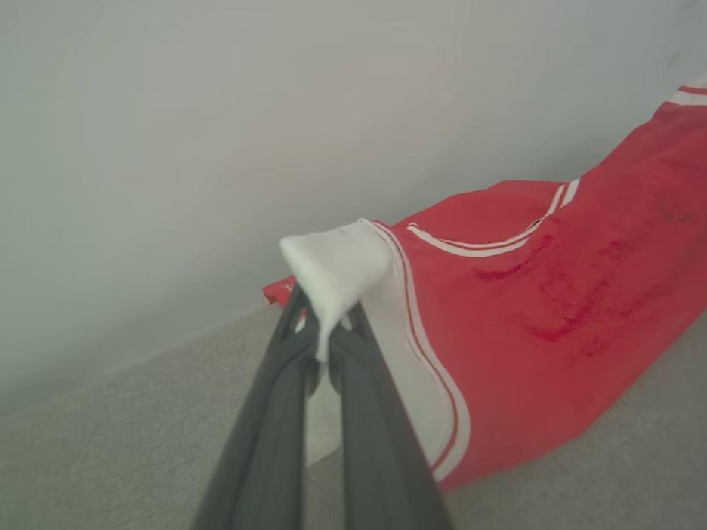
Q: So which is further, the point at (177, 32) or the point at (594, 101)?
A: point at (594, 101)
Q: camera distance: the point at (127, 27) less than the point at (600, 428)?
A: No
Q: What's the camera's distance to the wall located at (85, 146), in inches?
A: 11.7
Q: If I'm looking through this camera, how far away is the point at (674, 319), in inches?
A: 10.2
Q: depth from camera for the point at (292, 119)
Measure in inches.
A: 13.9
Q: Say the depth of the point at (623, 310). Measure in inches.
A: 10.2
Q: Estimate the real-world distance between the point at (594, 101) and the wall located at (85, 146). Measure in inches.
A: 23.8
